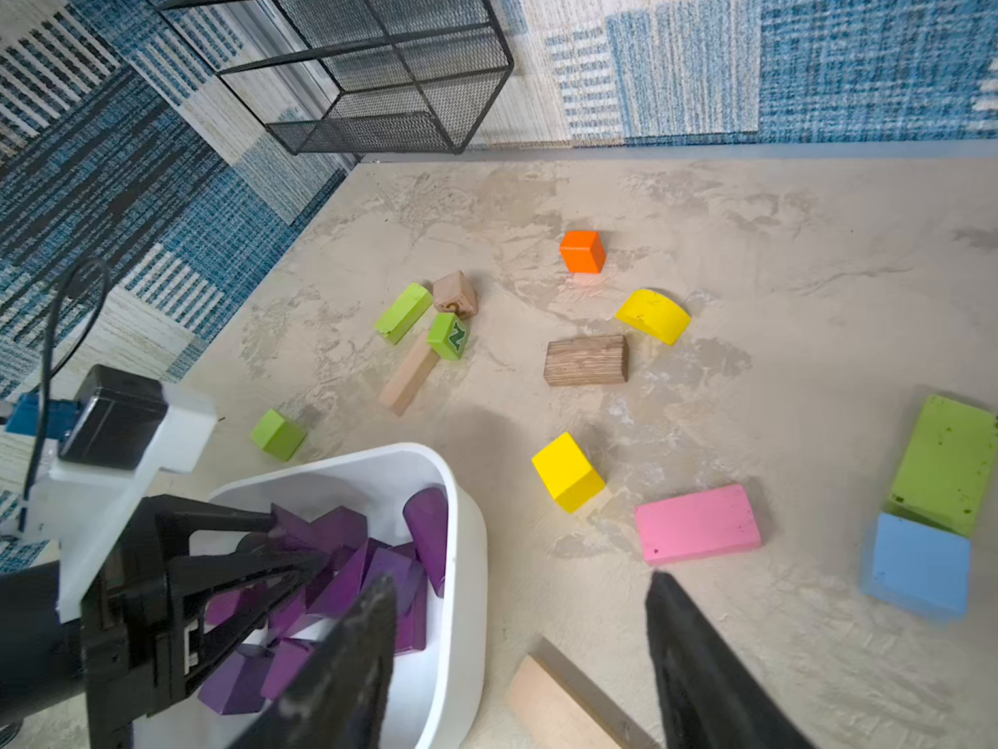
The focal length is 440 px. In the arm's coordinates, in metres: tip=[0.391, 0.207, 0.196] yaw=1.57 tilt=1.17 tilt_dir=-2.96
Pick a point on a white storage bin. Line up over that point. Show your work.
White storage bin: at (370, 480)
Spot straight below the gripper: (661, 676)
Offset right in the image: about -0.182 m
Offset up in the image: about 0.112 m
Image right, in the arm's axes = (cos(yaw), sin(yaw)) = (cos(1.57), sin(1.57)) = (0.001, 1.000)
Image up, in the arm's axes = (-sin(yaw), cos(yaw)) = (-1.000, 0.001)
Move = offset right * image right + offset up * image up = -0.182 * (0.001, 1.000) + 0.112 * (-1.000, 0.001) = (-0.112, -0.182) m
New position = tip + move = (0.391, 0.207) + (-0.112, -0.182) = (0.279, 0.025) m
Distance to move = sqrt((-0.112)^2 + (-0.182)^2) = 0.214 m
Lined up to begin with (within 0.02 m)? 0.214 >= 0.02, so no
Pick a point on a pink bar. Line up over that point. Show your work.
Pink bar: at (693, 527)
Spot straight below the gripper: (661, 676)
Offset right in the image: about 0.031 m
Offset up in the image: about 0.061 m
Image right, in the arm's axes = (cos(yaw), sin(yaw)) = (cos(1.57), sin(1.57)) = (0.001, 1.000)
Image up, in the arm's axes = (-sin(yaw), cos(yaw)) = (-1.000, 0.001)
Move = offset right * image right + offset up * image up = 0.031 * (0.001, 1.000) + 0.061 * (-1.000, 0.001) = (-0.061, 0.031) m
New position = tip + move = (0.391, 0.207) + (-0.061, 0.031) = (0.330, 0.238) m
Distance to move = sqrt((-0.061)^2 + 0.031^2) = 0.068 m
Lined up to begin with (within 0.02 m)? 0.068 >= 0.02, so no
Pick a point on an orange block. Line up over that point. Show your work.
Orange block: at (584, 254)
Spot straight below the gripper: (661, 676)
Offset right in the image: about -0.007 m
Offset up in the image: about 0.271 m
Image right, in the arm's axes = (cos(yaw), sin(yaw)) = (cos(1.57), sin(1.57)) = (0.001, 1.000)
Image up, in the arm's axes = (-sin(yaw), cos(yaw)) = (-1.000, 0.001)
Move = offset right * image right + offset up * image up = -0.007 * (0.001, 1.000) + 0.271 * (-1.000, 0.001) = (-0.271, -0.007) m
New position = tip + move = (0.391, 0.207) + (-0.271, -0.007) = (0.120, 0.200) m
Distance to move = sqrt((-0.271)^2 + (-0.007)^2) = 0.271 m
Lined up to begin with (within 0.02 m)? 0.271 >= 0.02, so no
